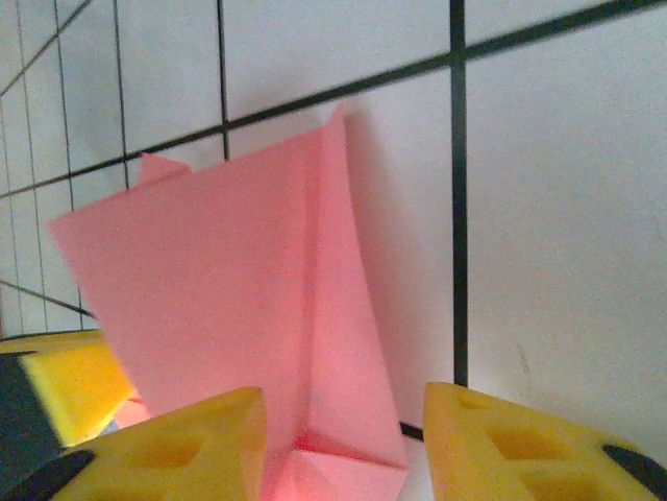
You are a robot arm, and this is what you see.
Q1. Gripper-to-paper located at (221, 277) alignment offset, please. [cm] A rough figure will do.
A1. 4 centimetres left, 1 centimetre up.

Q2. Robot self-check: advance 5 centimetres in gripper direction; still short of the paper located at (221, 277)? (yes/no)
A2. No.

